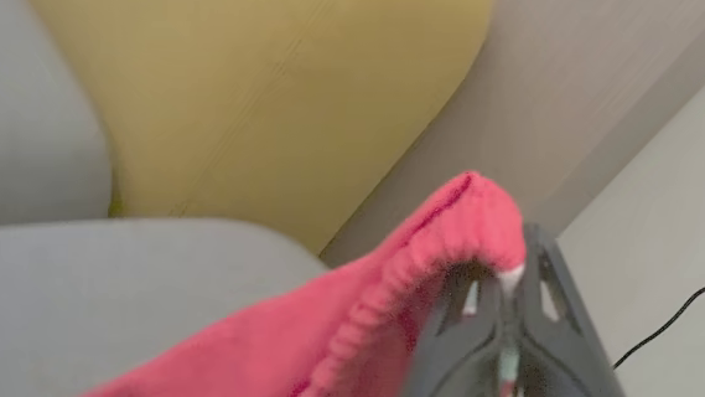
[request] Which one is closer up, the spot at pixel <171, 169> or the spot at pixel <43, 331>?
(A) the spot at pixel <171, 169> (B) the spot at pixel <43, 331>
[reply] B
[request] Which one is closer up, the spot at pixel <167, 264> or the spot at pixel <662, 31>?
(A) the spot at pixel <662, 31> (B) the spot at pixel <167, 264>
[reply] B
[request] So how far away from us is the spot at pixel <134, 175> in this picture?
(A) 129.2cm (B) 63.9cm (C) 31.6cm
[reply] B
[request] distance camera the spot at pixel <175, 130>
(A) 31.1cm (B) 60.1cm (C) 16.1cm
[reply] B
